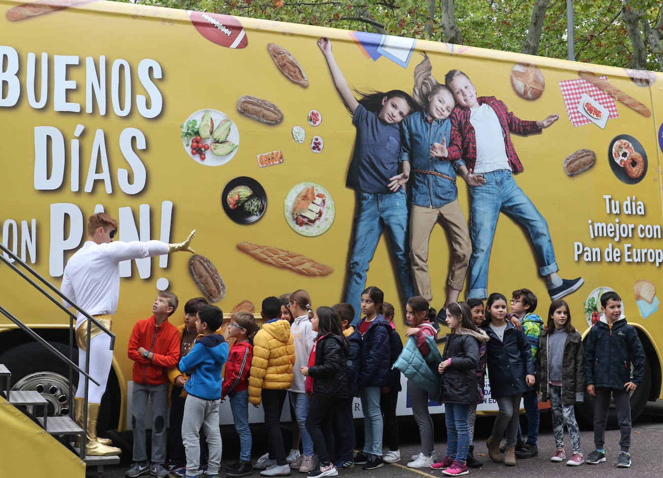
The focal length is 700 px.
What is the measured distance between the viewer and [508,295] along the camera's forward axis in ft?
24.3

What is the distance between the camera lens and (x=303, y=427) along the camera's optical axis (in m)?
6.23

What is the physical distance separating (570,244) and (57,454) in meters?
5.62

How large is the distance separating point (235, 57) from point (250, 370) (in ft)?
9.46

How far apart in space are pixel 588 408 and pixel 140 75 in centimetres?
610

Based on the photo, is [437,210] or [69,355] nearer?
[69,355]

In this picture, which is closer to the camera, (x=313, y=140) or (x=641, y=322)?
(x=313, y=140)

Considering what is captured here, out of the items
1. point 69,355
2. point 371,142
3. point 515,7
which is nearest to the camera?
point 69,355

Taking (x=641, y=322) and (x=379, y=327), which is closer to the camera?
(x=379, y=327)

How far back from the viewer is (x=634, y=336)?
248 inches

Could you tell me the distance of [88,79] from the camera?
19.5 feet

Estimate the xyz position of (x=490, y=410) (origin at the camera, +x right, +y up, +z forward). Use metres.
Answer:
(1.69, -1.82, 7.38)

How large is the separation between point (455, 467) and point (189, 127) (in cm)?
380

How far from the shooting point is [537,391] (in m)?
6.86

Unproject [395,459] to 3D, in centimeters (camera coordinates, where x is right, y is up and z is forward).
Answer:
(59, -203, 640)

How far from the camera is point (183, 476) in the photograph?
5.53 meters

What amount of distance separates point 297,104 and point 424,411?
3128mm

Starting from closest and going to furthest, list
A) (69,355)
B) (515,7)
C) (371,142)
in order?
1. (69,355)
2. (371,142)
3. (515,7)

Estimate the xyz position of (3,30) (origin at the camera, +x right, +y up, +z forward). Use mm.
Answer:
(-2700, 1714, 5740)

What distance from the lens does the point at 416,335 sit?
6.14m

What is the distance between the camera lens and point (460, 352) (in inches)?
237

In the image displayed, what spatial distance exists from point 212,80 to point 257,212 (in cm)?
128

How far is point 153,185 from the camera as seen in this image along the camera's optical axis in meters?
6.06
